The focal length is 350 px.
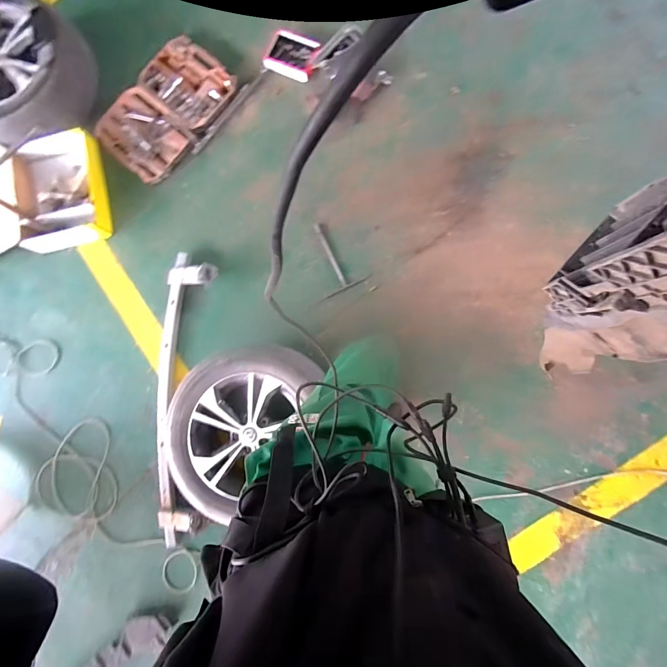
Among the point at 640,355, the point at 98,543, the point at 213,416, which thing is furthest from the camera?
the point at 98,543

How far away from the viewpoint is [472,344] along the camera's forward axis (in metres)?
1.331

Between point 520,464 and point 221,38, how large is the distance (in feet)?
6.832

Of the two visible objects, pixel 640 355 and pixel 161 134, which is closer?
pixel 640 355

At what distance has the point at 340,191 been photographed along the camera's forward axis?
4.630 feet

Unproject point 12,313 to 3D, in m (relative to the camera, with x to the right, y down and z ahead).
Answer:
(-1.301, -0.081, 1.419)

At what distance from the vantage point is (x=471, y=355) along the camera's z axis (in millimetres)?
1324

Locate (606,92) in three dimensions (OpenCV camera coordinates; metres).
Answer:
(0.928, -0.820, 1.193)

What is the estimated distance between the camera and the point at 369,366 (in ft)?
2.373

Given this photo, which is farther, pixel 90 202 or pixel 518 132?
pixel 90 202

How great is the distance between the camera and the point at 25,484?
1350mm

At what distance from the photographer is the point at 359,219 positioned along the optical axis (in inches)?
55.17

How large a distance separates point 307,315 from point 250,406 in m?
0.409

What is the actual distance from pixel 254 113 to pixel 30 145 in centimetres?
95.7

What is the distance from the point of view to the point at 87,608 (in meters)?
1.319

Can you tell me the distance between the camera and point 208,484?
3.809 ft

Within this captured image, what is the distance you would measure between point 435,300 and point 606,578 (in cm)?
113.6

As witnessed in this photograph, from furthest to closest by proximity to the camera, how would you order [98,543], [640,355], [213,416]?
[98,543] → [213,416] → [640,355]

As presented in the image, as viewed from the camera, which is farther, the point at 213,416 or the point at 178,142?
the point at 178,142

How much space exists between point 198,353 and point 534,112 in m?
1.580

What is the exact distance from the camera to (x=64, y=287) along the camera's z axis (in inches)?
57.10

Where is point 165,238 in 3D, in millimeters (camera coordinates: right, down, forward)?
(-705, -397, 1469)

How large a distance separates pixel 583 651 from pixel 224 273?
1.874 meters
